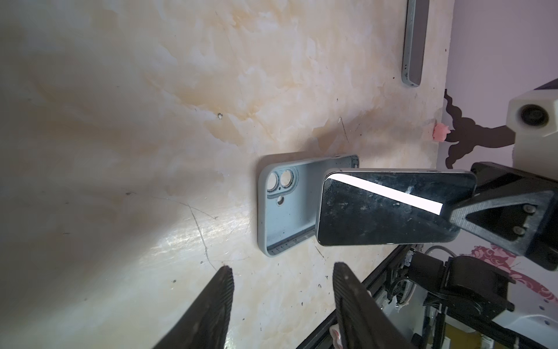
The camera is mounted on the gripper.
(1) How wide do my fingers need to spread to hold the phone at (378,206)?
Solution: 7.1 cm
(2) how far away is the phone at (378,206) from the camera in this shot
Solution: 17.4 cm
